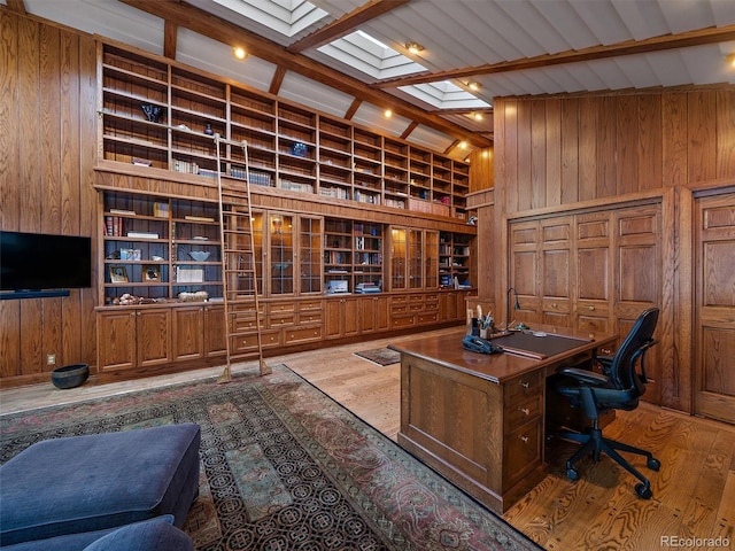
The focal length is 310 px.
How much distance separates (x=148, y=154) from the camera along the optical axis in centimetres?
406

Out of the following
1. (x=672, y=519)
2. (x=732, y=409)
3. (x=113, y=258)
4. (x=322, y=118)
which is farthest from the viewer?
(x=322, y=118)

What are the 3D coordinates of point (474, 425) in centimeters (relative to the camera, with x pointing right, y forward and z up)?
(60, 174, -84)

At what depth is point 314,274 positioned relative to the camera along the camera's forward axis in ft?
16.8

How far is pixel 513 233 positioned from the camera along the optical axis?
13.0 feet

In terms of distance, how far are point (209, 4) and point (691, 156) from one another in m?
5.03

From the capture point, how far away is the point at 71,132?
3555 mm

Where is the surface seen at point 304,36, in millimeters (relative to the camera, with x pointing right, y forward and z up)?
(-780, 3885, 2984)

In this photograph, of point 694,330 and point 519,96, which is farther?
point 519,96

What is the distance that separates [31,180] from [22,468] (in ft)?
11.6

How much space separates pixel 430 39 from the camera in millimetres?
2959

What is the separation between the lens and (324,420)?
8.50 feet

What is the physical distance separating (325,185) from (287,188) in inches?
34.2

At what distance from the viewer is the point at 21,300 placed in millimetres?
3355

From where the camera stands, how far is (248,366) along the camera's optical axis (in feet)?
13.4

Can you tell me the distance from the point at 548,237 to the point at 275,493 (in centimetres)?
365

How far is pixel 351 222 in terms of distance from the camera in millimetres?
5688

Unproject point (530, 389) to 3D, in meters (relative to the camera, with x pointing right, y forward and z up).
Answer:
(0.93, 1.78, -0.65)

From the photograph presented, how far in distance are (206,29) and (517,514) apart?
535 cm

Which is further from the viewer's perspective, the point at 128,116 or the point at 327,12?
the point at 128,116

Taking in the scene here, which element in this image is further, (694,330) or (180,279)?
(180,279)

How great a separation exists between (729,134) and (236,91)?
18.2 feet

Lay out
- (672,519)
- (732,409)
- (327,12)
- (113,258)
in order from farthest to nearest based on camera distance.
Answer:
(113,258) → (327,12) → (732,409) → (672,519)
